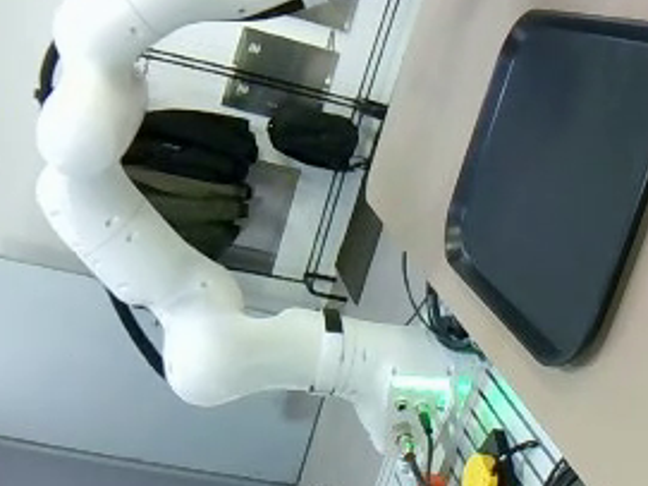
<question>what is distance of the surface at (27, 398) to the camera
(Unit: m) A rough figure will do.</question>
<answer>roughly 4.57 metres</answer>
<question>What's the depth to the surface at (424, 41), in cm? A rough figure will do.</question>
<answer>roughly 118 centimetres</answer>
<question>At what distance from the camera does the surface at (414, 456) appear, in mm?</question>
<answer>roughly 1095 millimetres</answer>
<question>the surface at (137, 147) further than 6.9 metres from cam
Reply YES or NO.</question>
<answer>NO</answer>
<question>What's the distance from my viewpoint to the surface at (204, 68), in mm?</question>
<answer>roughly 4369 millimetres</answer>
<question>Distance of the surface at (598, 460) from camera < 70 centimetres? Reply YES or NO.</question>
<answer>YES</answer>
